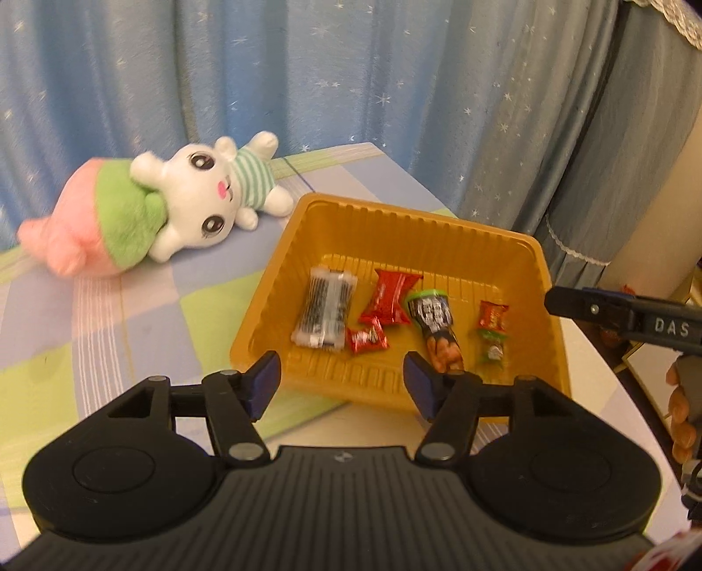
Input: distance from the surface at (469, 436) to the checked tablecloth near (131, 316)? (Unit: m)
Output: The checked tablecloth near (131, 316) lies at a distance from the surface at (469, 436) of about 0.354 m.
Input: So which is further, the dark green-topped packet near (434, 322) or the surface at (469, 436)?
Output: From the camera's viewpoint, the farther of the dark green-topped packet near (434, 322) and the surface at (469, 436) is the dark green-topped packet near (434, 322).
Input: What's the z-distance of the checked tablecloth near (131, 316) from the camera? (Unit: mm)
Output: The checked tablecloth near (131, 316) has a depth from the camera of 305 mm.
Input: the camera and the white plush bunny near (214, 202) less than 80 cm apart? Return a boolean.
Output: True
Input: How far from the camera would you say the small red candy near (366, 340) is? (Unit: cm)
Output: The range from the camera to the small red candy near (366, 340) is 29.0 cm.
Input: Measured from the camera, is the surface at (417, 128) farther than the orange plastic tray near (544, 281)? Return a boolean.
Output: True
